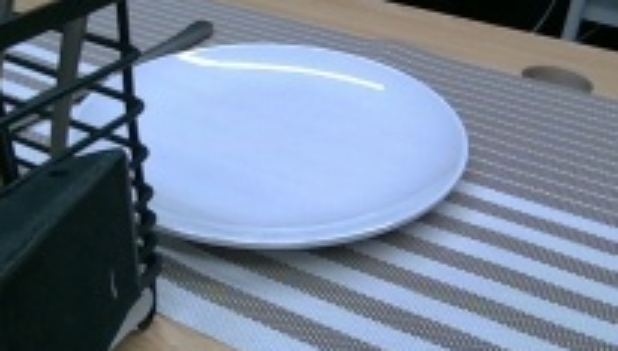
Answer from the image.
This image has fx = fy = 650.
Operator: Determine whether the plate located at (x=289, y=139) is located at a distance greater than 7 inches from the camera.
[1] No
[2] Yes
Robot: [2] Yes
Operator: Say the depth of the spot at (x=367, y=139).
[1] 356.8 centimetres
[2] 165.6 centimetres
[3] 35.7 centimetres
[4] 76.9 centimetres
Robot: [3] 35.7 centimetres
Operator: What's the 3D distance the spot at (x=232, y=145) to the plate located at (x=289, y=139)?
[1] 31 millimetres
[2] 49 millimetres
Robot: [1] 31 millimetres
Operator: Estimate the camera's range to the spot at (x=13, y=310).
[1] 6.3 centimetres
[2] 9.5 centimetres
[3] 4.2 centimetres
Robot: [1] 6.3 centimetres
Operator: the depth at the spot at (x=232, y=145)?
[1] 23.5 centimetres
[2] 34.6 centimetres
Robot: [2] 34.6 centimetres
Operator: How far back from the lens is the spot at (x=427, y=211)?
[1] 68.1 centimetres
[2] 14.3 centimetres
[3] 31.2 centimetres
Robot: [3] 31.2 centimetres
